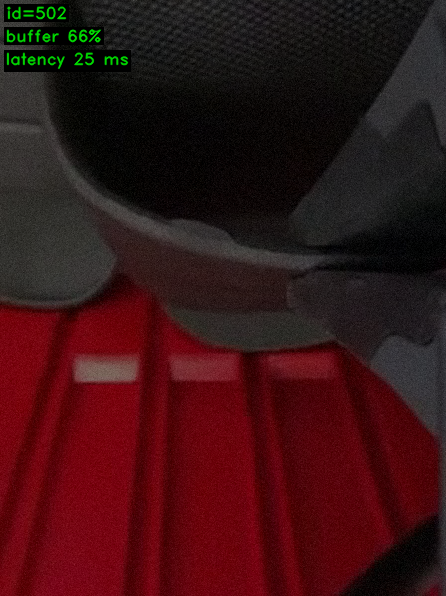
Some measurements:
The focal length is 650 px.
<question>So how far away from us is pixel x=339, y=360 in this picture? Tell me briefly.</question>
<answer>Looks like 0.210 m.</answer>
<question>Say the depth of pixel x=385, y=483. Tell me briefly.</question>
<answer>Depth: 0.167 m.</answer>
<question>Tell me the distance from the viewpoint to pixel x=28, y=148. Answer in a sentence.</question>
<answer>The depth is 0.187 m.</answer>
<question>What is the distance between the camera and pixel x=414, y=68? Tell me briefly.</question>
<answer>0.065 m.</answer>
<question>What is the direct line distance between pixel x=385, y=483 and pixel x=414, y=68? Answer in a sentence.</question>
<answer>It's about 0.127 m.</answer>
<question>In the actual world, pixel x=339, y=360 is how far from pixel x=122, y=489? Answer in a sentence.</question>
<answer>The distance is about 0.082 m.</answer>
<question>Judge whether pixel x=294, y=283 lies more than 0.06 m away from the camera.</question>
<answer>Yes</answer>
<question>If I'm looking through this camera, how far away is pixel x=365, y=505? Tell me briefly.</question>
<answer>0.163 m, roughly.</answer>
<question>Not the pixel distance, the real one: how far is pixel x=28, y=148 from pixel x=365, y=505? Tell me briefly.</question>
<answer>Just about 0.135 m.</answer>
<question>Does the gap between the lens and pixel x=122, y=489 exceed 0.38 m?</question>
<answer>No</answer>
